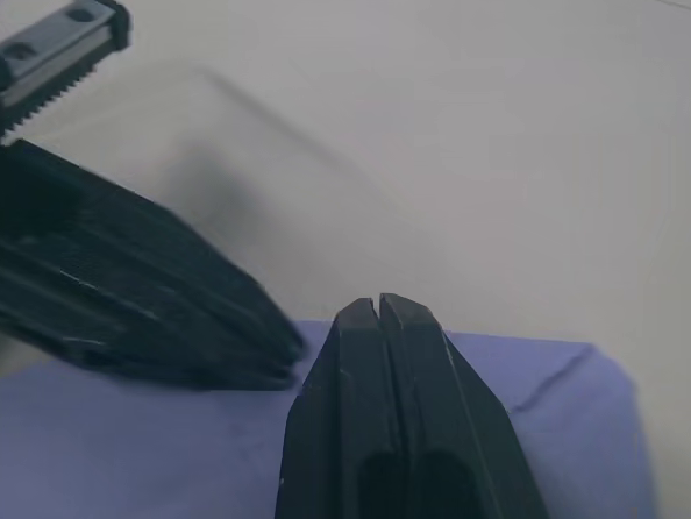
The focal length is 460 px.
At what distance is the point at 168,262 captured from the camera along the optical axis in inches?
3.42

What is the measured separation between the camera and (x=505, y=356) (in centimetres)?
9.6

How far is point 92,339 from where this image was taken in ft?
0.256

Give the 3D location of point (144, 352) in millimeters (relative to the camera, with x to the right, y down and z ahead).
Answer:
(-35, 16, 79)

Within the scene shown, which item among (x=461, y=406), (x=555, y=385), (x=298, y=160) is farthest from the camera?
(x=298, y=160)

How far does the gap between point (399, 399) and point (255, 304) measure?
0.038m

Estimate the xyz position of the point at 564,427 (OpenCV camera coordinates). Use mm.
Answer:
(42, 32, 86)

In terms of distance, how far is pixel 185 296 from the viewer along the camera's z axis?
3.30 inches

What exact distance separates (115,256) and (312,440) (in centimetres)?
5.2

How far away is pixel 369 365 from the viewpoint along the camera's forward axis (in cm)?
6.8

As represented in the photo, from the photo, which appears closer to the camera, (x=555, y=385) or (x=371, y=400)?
(x=371, y=400)

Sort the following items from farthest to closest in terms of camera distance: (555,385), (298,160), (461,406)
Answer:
(298,160) > (555,385) > (461,406)

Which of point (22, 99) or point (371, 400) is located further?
point (22, 99)

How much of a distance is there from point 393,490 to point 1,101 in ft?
0.347

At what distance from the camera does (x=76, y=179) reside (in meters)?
0.094

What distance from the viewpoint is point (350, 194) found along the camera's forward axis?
5.39 inches

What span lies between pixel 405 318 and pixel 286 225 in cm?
6.2

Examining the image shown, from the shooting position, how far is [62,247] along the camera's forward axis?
0.084 m

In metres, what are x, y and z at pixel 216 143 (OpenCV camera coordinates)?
(-0.045, -0.040, 0.159)

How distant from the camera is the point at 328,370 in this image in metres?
0.071

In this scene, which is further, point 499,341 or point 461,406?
point 499,341

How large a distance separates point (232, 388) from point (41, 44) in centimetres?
9.1
